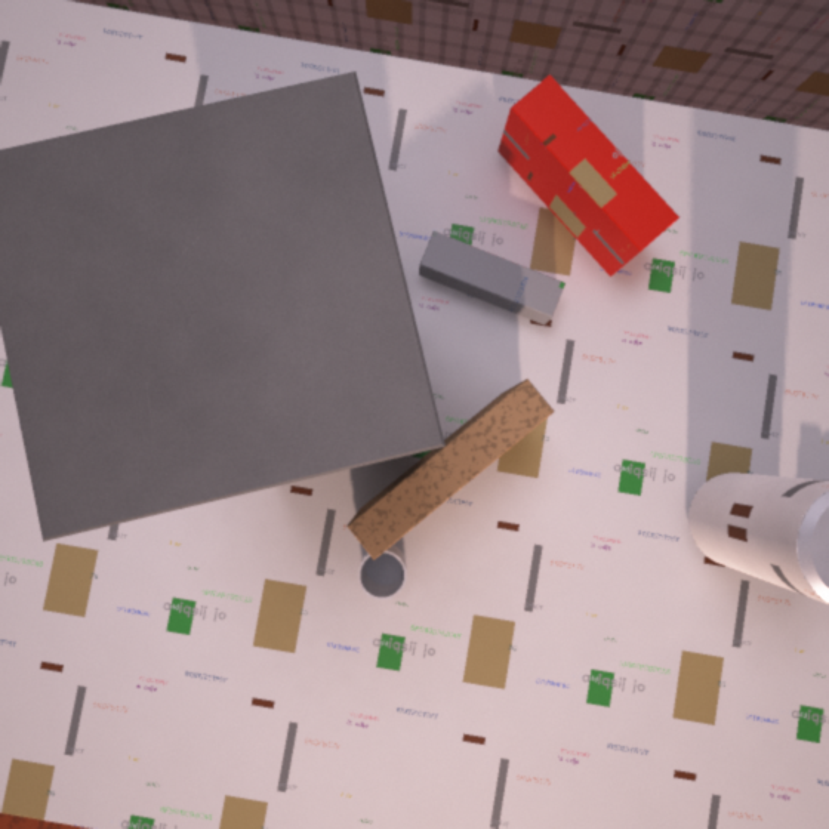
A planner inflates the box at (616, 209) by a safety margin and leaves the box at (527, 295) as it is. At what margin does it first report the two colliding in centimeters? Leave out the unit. 3.7
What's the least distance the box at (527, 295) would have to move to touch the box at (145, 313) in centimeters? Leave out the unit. 3.0
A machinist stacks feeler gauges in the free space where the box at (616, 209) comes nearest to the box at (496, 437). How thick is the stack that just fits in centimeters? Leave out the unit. 11.8
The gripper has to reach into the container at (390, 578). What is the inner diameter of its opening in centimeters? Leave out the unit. 2.9
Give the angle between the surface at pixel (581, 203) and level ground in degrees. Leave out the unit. 90
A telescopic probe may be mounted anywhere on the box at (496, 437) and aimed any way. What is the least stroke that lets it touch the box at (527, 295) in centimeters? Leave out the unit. 5.8
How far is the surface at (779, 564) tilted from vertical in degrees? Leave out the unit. 0
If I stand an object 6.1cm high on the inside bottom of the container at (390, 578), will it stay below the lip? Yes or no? no
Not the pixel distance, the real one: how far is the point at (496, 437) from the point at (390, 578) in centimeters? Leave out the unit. 14.6
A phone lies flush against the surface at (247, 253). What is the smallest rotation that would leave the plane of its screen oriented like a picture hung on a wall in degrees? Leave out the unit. 90
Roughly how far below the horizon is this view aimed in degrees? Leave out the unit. 87
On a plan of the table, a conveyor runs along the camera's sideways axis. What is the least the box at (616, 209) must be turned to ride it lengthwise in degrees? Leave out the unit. 49
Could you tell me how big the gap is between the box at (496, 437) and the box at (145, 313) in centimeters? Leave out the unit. 0.6
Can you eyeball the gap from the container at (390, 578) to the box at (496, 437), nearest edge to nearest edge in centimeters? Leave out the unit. 0.5
